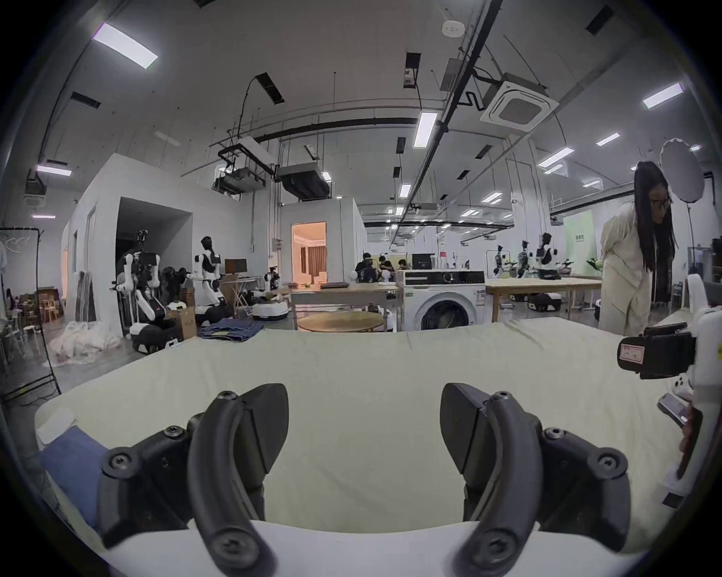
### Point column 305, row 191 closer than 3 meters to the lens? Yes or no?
no

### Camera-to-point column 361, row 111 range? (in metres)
4.09 meters

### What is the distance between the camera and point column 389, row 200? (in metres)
8.34 meters

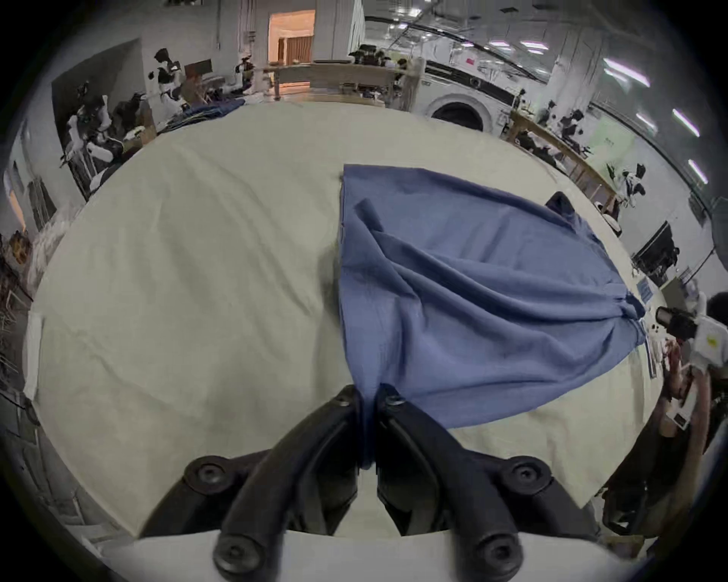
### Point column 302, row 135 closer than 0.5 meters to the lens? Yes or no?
yes

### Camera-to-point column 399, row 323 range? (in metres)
0.17 meters

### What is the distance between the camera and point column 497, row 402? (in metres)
0.14 meters

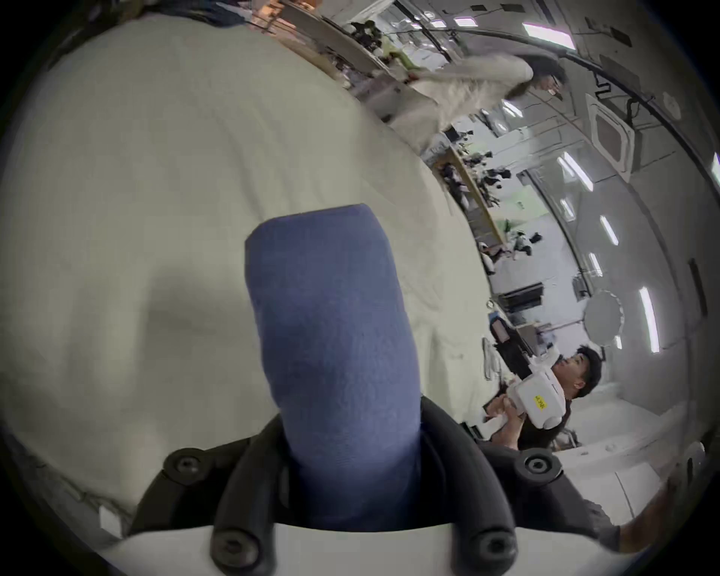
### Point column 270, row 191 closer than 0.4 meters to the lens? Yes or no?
yes

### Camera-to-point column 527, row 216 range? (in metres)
3.84 meters

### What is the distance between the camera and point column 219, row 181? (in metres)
0.18 meters

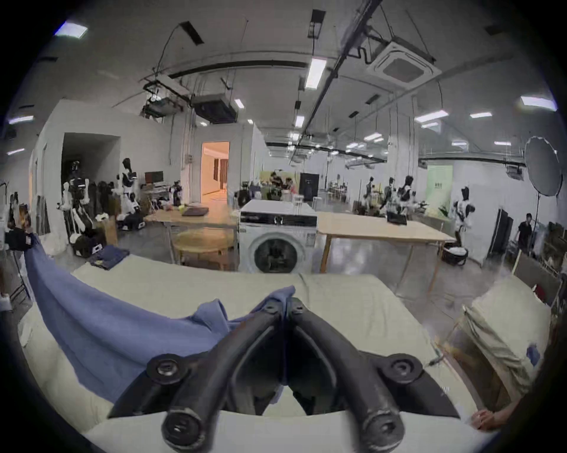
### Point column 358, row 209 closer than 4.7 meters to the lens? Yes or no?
no

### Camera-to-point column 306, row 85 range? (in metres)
3.05 meters

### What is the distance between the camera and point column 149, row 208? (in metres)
3.59 meters

